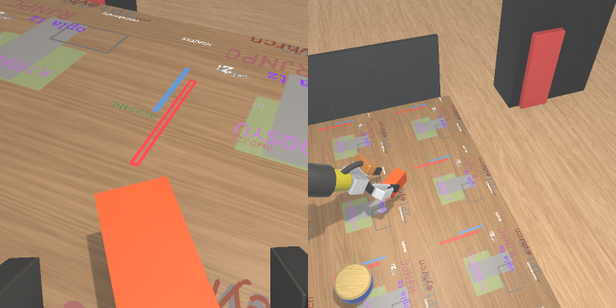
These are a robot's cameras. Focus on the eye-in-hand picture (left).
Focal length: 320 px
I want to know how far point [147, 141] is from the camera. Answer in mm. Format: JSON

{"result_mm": 235}

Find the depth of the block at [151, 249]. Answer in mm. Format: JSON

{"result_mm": 130}

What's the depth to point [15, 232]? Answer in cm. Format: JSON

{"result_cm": 18.9}

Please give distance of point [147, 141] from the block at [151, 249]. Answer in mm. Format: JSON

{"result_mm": 115}

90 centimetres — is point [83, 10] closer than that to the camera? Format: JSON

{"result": true}

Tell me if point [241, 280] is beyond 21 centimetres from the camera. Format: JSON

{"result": false}

